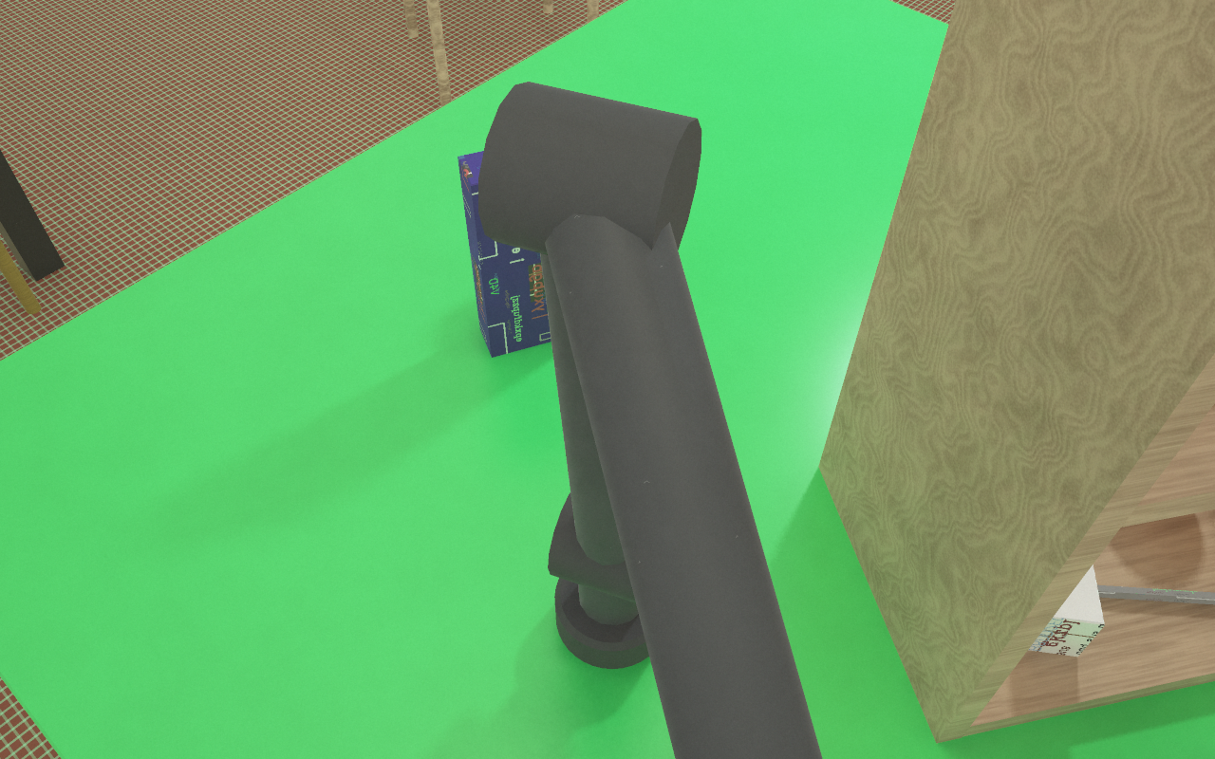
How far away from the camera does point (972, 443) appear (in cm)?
53.0

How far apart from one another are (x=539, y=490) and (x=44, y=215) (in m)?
1.92

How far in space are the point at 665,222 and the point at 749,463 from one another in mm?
458

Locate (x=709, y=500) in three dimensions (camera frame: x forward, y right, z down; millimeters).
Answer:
(313, 32, 38)

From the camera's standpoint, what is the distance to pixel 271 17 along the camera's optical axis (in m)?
2.74

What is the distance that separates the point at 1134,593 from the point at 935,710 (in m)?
0.17

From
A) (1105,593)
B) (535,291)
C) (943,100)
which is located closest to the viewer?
(943,100)

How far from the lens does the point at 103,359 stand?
0.84m

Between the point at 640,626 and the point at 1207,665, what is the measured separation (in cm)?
37.3

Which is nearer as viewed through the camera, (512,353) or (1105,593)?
(1105,593)

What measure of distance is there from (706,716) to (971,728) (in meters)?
0.40

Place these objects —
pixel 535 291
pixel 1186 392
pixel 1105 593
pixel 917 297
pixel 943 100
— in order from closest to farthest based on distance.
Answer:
pixel 1186 392 → pixel 943 100 → pixel 917 297 → pixel 1105 593 → pixel 535 291

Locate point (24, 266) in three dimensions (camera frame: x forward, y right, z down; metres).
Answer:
(2.054, -1.202, -0.234)

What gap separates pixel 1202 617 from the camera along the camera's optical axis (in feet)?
2.22

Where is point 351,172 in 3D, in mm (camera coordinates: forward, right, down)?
(1004, -258, -209)

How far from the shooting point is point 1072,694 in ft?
2.10

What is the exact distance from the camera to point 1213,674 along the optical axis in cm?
65.2

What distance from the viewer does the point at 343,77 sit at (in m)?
2.56

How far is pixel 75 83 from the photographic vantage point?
2.53 metres

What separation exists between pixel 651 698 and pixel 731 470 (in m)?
0.38

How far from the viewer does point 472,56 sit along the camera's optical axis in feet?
8.61

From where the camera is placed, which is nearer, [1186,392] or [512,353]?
[1186,392]
